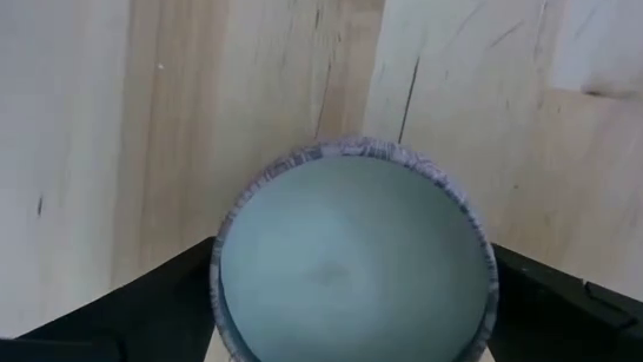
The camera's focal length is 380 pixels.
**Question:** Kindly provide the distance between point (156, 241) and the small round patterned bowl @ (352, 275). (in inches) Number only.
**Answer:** 2.5

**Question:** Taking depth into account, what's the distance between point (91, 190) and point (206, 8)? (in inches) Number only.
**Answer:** 2.6

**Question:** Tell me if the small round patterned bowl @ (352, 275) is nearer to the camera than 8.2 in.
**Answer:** Yes.

